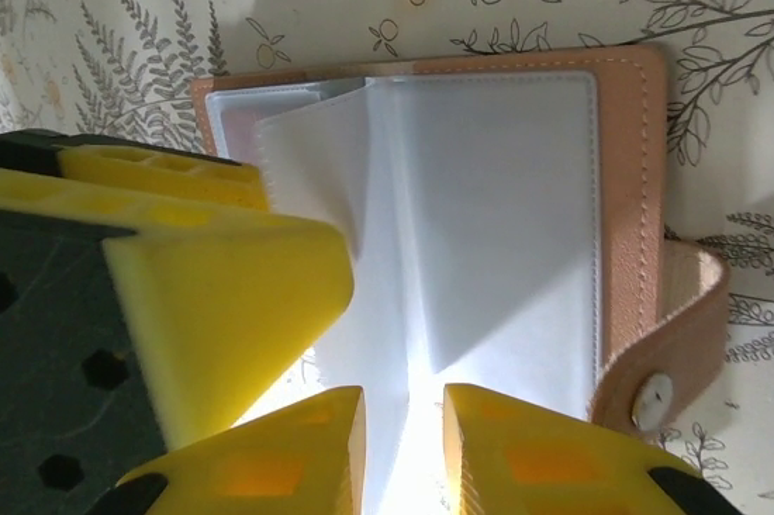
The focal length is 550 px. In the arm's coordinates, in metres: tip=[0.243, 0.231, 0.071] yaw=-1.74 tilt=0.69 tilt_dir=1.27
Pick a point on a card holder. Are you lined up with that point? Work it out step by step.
Card holder: pixel (632, 203)
Going straight down, the gripper lands at: (538, 292)
Error right in the image ≈ 0.018 m
Error up in the image ≈ 0.026 m
Image right, in the arm's axes = (cos(yaw), sin(yaw)) = (cos(-1.74), sin(-1.74)) = (-0.168, -0.986)
Image up, in the arm's axes = (-sin(yaw), cos(yaw)) = (0.986, -0.168)
Move = error right · image right + error up · image up = 0.018 · (-0.168, -0.986) + 0.026 · (0.986, -0.168) = (0.023, -0.022) m
Goal = tip + move = (0.243, 0.231) + (0.023, -0.022) = (0.266, 0.209) m
Distance to move = √(0.023² + (-0.022)²) = 0.032 m
Lined up (within 0.02 m)? 0.032 ≥ 0.02, so no
